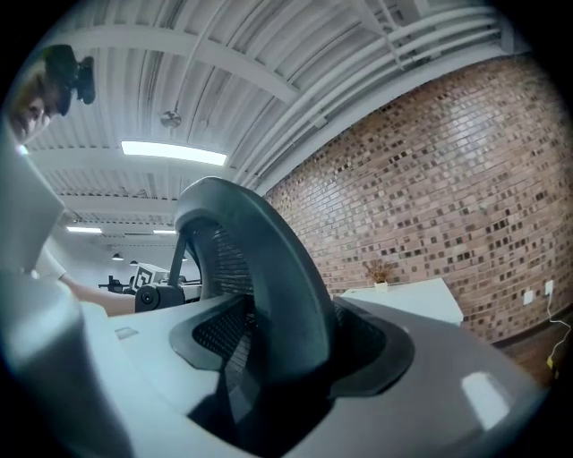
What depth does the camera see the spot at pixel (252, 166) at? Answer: around 2229 mm
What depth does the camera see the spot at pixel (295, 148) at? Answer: around 1809 mm
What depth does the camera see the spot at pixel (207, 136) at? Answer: around 1558 mm
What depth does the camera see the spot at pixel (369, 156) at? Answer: around 1078 mm
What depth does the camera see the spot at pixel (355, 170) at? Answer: around 1184 mm
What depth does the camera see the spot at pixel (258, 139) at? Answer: around 1839 mm
